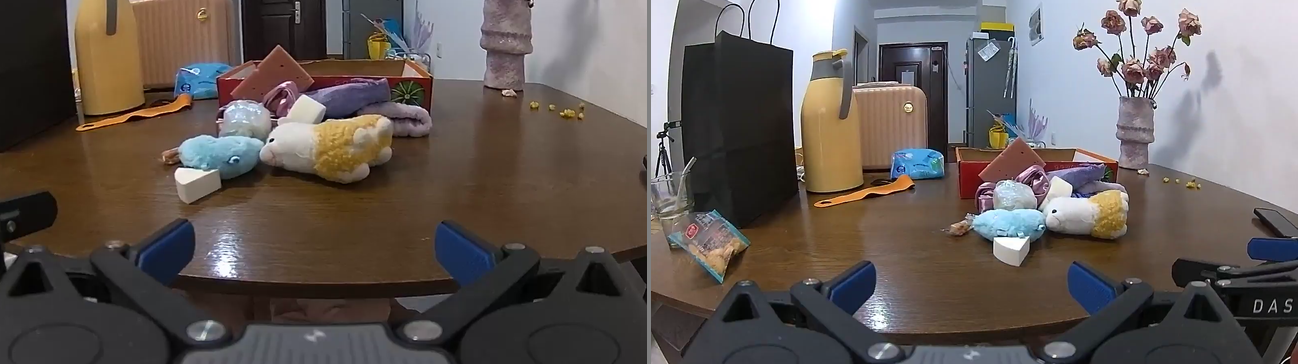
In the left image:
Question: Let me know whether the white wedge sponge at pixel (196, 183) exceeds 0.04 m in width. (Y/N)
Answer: N

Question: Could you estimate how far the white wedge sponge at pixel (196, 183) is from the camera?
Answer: I'd say 0.32 m.

